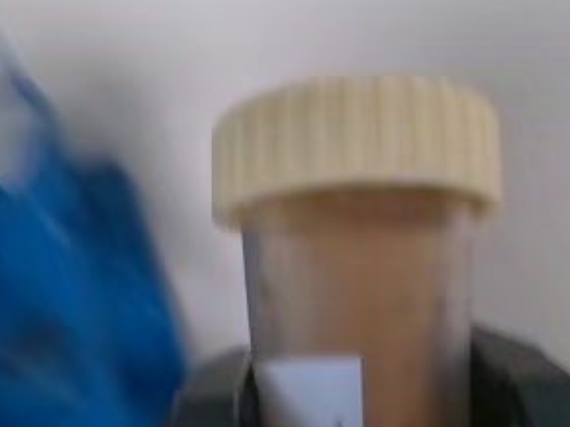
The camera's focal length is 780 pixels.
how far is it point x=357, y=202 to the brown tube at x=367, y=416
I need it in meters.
Just about 0.021 m.
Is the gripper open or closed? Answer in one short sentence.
It looks closed on the object between its fingers.
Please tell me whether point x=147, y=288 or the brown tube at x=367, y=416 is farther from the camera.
My answer is point x=147, y=288.
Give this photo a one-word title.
Container
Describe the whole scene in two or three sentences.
A clear container with a ridged cream cap, brownish contents and a white label stands between the dark fingers of a gripper. A blurry, bright blue object is on the left. The background is a plain, pale grey surface.
